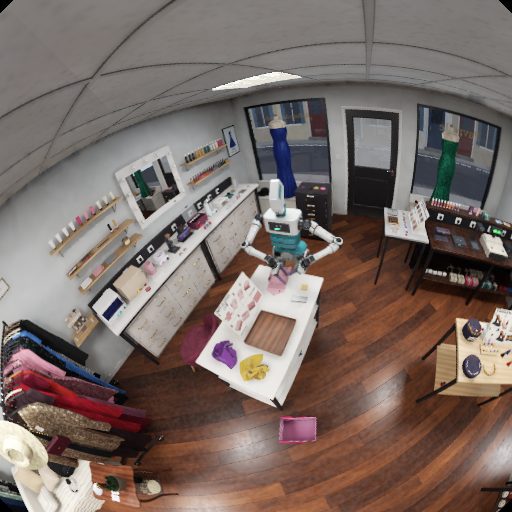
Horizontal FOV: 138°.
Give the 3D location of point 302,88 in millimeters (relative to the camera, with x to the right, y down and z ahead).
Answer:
(762, -2744, 2670)

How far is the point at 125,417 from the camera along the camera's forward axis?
1.336m

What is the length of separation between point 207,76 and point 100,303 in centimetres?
220.1

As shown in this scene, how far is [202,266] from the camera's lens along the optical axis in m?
2.854

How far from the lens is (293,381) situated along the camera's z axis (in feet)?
6.252

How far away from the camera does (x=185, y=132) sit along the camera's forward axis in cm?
268.7

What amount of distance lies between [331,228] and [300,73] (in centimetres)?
273.0

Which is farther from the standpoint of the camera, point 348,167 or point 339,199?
point 339,199

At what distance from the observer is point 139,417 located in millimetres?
1489

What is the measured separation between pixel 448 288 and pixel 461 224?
95.1cm

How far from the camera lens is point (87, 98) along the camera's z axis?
40.5cm

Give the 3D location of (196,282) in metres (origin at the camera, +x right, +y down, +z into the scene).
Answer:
(-0.807, 0.360, 2.794)

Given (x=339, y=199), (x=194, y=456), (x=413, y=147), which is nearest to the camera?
(x=194, y=456)

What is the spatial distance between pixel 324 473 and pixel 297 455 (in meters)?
0.327

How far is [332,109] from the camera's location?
2.717 meters

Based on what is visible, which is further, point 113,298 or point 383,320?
point 383,320

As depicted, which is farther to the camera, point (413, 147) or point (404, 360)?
point (413, 147)

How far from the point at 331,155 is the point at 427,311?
2908mm

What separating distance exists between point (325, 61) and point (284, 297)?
1.749 m

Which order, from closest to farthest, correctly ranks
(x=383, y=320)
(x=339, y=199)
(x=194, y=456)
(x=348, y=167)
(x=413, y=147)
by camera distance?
(x=194, y=456)
(x=383, y=320)
(x=413, y=147)
(x=348, y=167)
(x=339, y=199)

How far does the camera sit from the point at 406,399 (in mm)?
1402

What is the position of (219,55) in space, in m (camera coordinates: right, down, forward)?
(-0.135, -0.741, 0.529)

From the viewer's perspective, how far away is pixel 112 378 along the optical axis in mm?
2143
